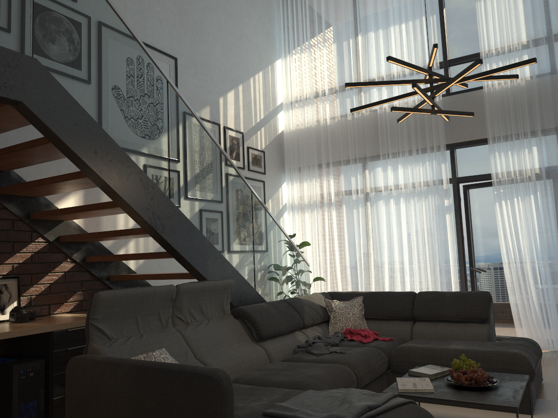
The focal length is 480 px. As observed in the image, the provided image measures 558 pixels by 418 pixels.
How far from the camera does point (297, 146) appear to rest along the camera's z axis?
7065mm

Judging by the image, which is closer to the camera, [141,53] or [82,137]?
[82,137]

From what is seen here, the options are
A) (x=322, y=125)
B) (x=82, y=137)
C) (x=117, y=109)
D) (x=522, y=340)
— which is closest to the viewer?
(x=82, y=137)

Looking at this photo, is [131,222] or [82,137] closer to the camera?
[82,137]

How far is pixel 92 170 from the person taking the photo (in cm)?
290

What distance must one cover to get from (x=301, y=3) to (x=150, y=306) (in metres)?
5.75

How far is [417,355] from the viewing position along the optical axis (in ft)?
11.9

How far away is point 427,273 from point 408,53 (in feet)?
9.41

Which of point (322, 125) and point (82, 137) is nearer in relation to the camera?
point (82, 137)

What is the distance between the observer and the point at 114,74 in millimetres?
3158

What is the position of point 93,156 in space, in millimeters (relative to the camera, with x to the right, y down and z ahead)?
(-1117, -316, 2908)

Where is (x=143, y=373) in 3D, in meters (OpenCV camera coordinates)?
(-0.64, 0.77, 2.27)

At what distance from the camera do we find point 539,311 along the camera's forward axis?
5.16m

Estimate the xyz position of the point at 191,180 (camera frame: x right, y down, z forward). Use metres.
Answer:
(-0.67, -0.22, 3.71)

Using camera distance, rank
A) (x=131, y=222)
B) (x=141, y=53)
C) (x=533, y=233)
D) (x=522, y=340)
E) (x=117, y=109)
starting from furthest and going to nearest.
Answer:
1. (x=533, y=233)
2. (x=131, y=222)
3. (x=522, y=340)
4. (x=141, y=53)
5. (x=117, y=109)

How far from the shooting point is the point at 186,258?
11.6 feet

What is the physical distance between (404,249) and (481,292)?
203 centimetres

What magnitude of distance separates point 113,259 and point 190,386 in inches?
84.8

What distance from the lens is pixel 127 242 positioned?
15.1 feet

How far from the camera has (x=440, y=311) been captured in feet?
14.0

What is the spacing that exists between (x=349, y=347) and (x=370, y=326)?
2.69ft

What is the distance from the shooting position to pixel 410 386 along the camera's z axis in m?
2.77

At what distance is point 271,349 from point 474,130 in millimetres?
3954
